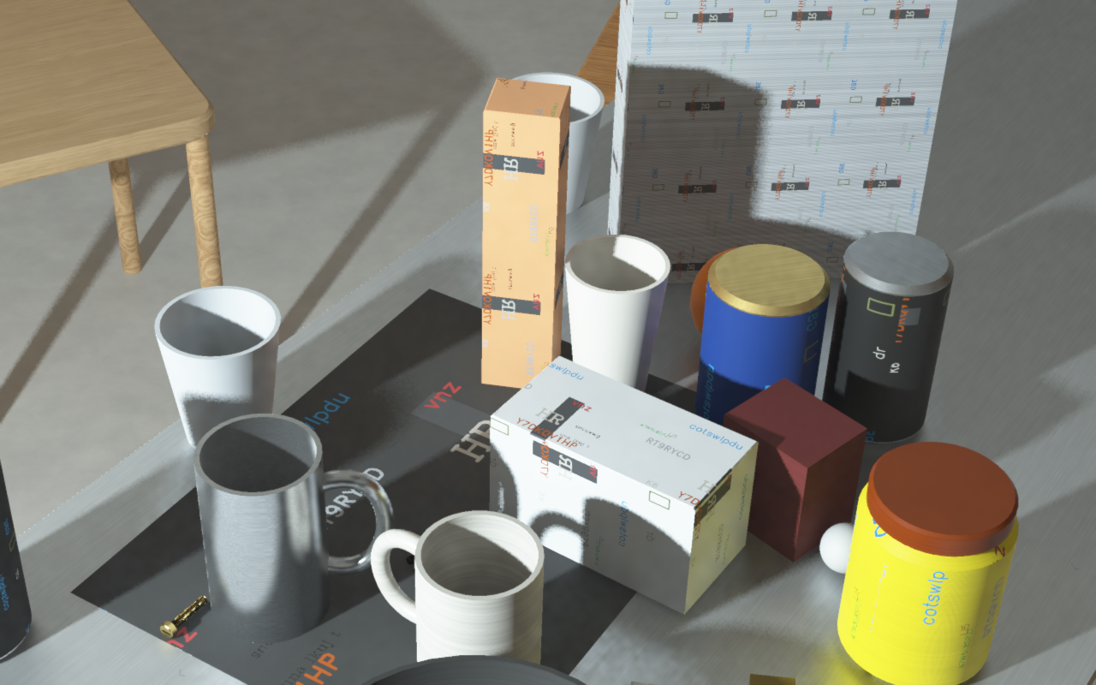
The estimated depth of the spot at pixel (388,149) from the camera is 117.5 inches.
Along the camera's viewing axis, the cup at pixel (219,334) is 44.2 inches out.
From the lens, the mug at pixel (471,569) is about 38.2 inches away.
The depth of the can at pixel (888,333) is 42.6 inches.
Between the bolt at pixel (182,617) and the spot at pixel (833,154), the one lying at greater depth is the spot at pixel (833,154).
